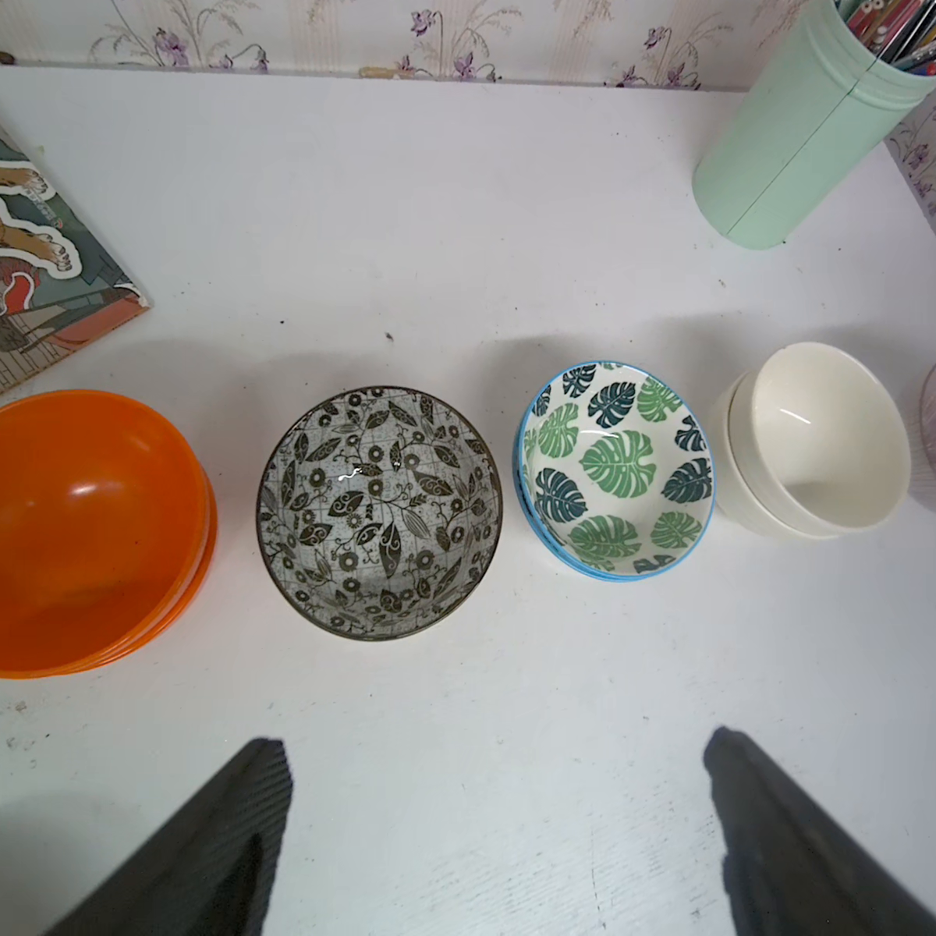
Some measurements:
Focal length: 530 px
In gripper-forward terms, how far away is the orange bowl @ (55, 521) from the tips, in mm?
152mm.

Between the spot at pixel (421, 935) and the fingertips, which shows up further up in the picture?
The fingertips are further up in the picture.

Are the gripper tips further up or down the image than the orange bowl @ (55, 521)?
In the image, the gripper tips appear further down.

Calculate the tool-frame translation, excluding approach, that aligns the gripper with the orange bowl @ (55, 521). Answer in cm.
The gripper should go 21.5cm to the left and 5.1cm down.

